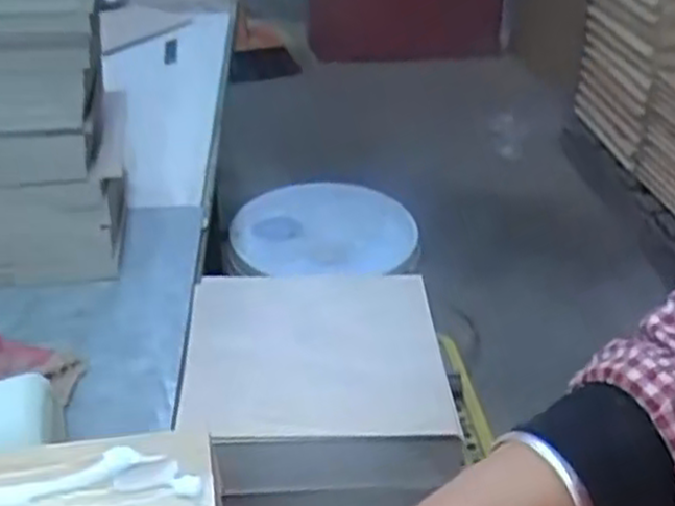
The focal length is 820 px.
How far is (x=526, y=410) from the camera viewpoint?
1.541 meters

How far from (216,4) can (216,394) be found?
0.954m

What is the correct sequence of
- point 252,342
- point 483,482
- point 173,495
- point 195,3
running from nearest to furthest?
1. point 173,495
2. point 483,482
3. point 252,342
4. point 195,3

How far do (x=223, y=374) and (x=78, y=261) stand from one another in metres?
0.180

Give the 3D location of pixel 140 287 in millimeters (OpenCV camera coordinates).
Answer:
(-165, 29, 689)

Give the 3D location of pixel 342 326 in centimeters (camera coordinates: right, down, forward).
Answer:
(0.4, 5.8, 65.4)

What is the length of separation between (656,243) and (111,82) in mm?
1235

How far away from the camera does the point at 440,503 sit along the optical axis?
327mm

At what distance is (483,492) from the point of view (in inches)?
12.76

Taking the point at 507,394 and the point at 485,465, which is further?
the point at 507,394

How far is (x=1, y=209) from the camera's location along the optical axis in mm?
641

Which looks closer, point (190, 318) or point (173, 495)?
point (173, 495)

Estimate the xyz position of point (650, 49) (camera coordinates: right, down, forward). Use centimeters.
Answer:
(73.7, -48.0, 194.6)

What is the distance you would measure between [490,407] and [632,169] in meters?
0.871

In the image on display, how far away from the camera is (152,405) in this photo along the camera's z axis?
57.3 cm

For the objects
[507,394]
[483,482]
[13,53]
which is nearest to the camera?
[483,482]

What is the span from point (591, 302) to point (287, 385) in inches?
48.92

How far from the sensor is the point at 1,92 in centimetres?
58.7

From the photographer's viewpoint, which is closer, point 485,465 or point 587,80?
point 485,465

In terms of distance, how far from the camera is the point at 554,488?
0.328m

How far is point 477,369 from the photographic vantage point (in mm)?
1582

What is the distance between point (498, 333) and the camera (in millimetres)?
1632

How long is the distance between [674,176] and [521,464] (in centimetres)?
174.2
